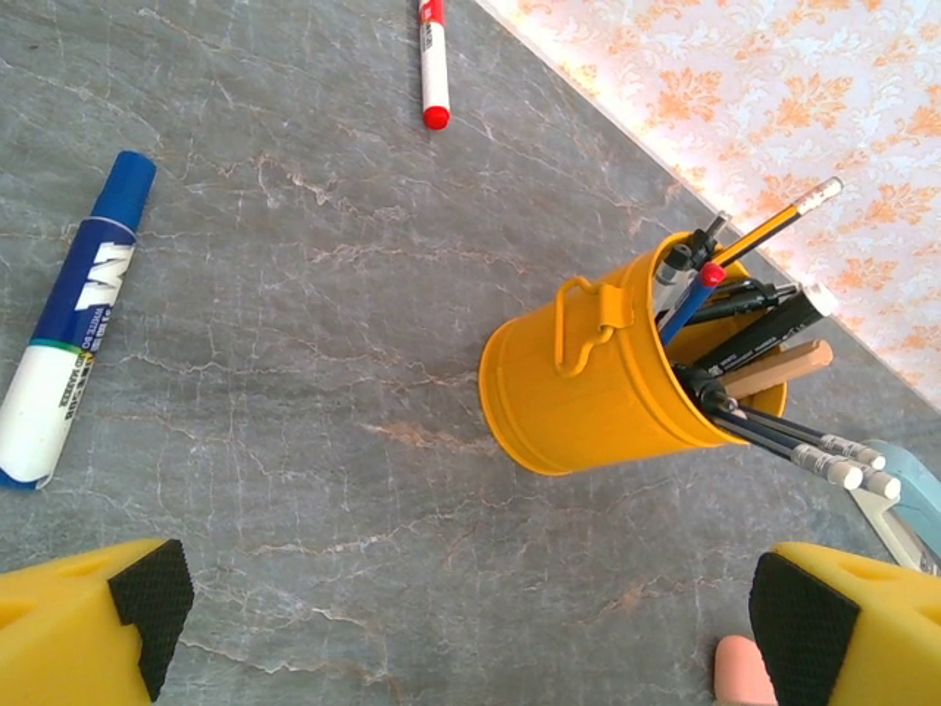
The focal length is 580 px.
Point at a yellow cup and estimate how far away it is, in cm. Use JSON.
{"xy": [582, 393], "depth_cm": 24.8}
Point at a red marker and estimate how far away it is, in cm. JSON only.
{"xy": [435, 106], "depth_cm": 33.0}
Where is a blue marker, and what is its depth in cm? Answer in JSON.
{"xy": [44, 396], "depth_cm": 18.3}
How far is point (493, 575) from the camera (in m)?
0.280
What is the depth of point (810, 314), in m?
0.247
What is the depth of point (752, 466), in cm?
43.3
